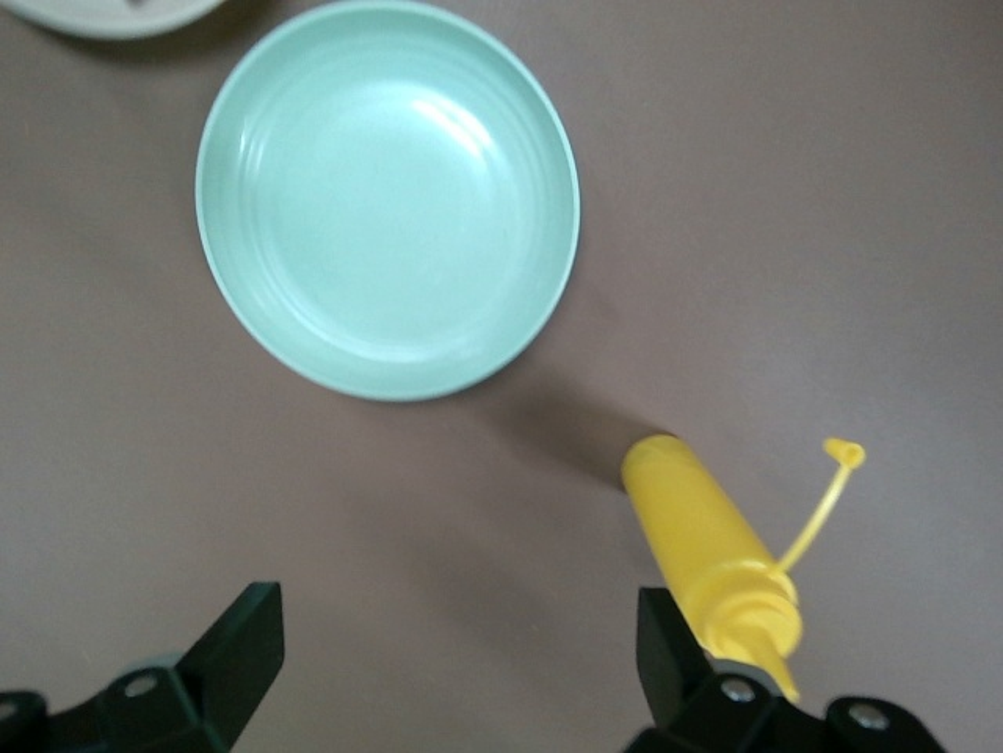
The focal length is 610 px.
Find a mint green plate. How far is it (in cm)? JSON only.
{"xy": [387, 181], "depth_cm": 33.1}
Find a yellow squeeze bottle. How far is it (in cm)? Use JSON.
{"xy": [737, 596], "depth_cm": 23.6}
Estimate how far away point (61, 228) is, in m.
0.34
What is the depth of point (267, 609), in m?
0.14
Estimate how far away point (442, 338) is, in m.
0.35
